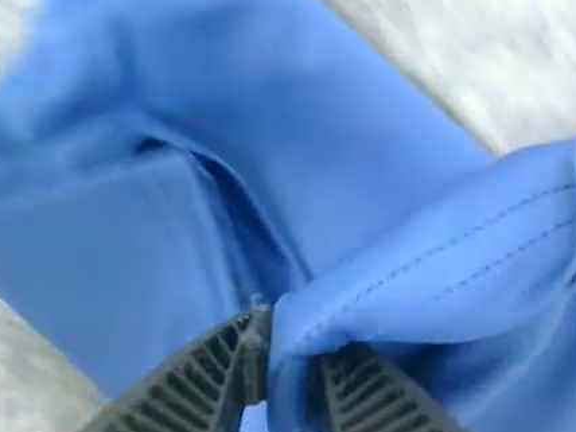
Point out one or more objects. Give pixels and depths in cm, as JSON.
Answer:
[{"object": "blue shirt", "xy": [285, 185], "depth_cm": 18.7}]

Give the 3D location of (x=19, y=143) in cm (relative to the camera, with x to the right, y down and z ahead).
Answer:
(-7.8, -2.1, 18.3)

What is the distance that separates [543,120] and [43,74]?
0.153 meters

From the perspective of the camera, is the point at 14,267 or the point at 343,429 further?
the point at 14,267

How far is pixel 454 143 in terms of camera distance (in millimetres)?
181

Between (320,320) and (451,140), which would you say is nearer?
(320,320)

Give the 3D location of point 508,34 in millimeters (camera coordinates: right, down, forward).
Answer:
(70, -58, 192)

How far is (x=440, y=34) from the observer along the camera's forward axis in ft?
0.632

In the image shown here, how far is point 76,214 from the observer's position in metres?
0.180

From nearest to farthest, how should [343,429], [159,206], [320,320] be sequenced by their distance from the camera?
[343,429] → [320,320] → [159,206]

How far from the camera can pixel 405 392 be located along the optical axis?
9.9 cm

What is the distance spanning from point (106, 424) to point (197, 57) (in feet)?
0.396

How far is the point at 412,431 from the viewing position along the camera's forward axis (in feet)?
0.297

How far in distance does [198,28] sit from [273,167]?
0.151 feet

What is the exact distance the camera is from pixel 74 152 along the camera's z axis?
0.600 feet

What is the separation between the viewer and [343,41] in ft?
0.596

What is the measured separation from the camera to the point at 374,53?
183mm

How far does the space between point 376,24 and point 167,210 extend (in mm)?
88
